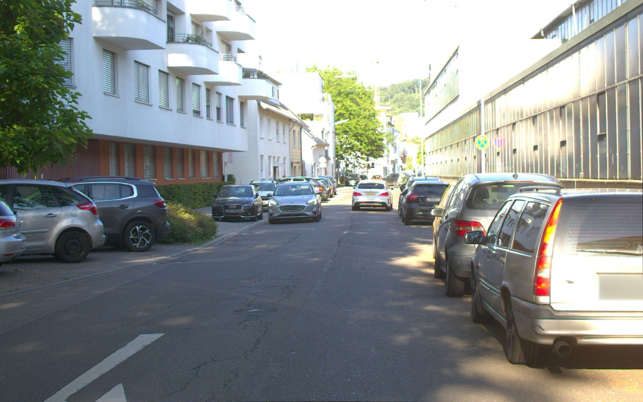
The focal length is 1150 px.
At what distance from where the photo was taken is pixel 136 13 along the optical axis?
126 feet

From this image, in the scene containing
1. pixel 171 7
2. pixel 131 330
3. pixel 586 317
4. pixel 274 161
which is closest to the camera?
pixel 586 317

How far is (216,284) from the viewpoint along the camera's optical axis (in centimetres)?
1644

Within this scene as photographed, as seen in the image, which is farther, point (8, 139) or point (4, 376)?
point (8, 139)

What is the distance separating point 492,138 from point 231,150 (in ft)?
82.6

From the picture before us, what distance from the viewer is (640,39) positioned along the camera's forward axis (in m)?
22.1

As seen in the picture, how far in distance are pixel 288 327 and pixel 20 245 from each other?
9.36 m

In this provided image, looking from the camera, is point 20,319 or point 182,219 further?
point 182,219

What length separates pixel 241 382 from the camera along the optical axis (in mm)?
8312

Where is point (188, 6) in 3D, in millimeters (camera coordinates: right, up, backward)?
(-5856, 8454, -51327)

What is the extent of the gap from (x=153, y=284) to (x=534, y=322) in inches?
369

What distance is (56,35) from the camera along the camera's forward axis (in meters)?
30.2

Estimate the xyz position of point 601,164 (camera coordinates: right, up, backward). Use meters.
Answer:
(6.44, 0.74, -26.21)

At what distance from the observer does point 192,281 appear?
56.5 ft

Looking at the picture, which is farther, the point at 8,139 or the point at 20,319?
the point at 8,139

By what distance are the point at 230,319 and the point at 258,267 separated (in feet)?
24.6

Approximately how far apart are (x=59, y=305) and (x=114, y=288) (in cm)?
224

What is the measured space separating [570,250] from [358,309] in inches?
193

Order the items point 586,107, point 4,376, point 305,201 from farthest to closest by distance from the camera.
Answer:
point 305,201 → point 586,107 → point 4,376

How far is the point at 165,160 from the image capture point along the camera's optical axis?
53013 mm

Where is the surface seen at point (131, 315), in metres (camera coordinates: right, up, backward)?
(-2.12, -1.32, -12.92)

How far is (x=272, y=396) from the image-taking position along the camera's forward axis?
7.77m

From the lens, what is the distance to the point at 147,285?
16780 millimetres
